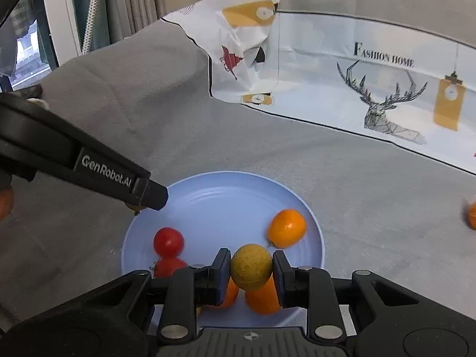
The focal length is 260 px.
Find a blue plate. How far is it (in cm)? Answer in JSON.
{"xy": [218, 210], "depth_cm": 29.3}
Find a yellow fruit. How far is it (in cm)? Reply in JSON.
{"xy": [251, 262], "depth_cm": 12.2}
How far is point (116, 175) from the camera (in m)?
0.112
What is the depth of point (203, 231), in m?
0.274
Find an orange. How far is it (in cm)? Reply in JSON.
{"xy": [288, 227], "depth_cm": 24.8}
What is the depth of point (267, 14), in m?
0.450
